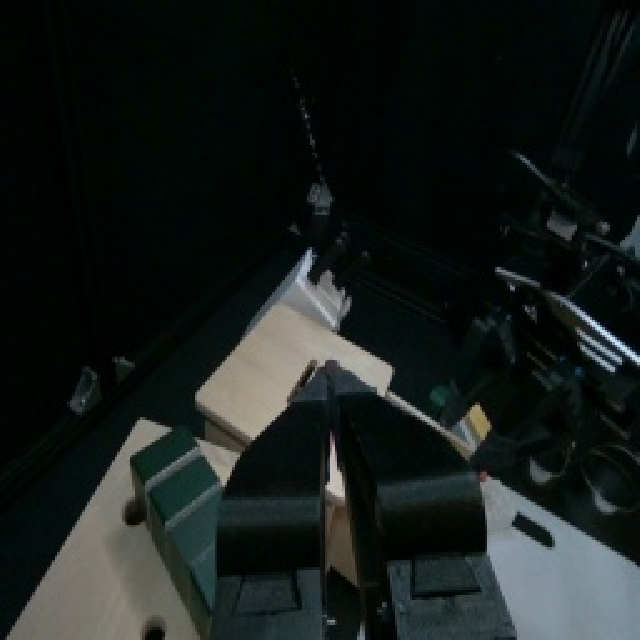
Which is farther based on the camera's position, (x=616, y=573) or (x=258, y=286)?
(x=258, y=286)

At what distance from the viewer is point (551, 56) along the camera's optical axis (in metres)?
0.623

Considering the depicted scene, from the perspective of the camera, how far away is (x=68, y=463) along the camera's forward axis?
0.395m

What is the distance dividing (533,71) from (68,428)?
0.762 m

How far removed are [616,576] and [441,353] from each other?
30.0 centimetres

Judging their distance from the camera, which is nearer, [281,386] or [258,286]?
[281,386]

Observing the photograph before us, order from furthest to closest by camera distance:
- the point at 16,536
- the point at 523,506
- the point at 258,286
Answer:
the point at 258,286 → the point at 523,506 → the point at 16,536

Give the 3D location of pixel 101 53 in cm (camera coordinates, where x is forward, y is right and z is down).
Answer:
(32.8, -18.6, -17.1)

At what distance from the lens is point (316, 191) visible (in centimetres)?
82.7

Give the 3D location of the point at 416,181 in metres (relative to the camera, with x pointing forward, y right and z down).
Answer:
(0.776, 0.188, -0.211)

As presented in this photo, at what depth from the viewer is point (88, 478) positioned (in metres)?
0.392

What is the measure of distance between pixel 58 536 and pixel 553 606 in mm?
494

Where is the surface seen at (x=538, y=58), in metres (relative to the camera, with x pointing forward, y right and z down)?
(0.630, 0.353, -0.322)

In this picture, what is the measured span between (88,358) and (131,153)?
164mm

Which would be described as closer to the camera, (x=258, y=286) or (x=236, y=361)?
(x=236, y=361)

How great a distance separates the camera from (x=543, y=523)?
1.537 ft

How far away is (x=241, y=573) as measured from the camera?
0.229 ft

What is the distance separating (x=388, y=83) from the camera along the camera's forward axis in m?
0.729

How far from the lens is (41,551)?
343 mm

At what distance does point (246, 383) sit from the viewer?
1.181ft

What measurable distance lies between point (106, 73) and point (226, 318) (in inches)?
11.73

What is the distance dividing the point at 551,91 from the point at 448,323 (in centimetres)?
33.1

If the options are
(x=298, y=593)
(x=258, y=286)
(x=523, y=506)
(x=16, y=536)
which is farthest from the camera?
(x=258, y=286)
